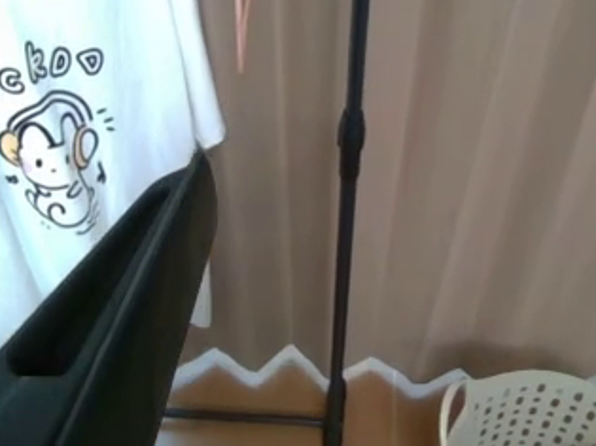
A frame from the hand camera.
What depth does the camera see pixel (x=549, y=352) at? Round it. Around 135 centimeters.
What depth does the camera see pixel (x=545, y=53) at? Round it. Around 88 centimeters.
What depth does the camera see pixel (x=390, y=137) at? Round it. Around 102 centimeters.
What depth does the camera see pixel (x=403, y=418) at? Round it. Around 141 centimeters.
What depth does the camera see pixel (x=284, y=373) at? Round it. Around 150 centimeters.
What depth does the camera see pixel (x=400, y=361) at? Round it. Around 144 centimeters.
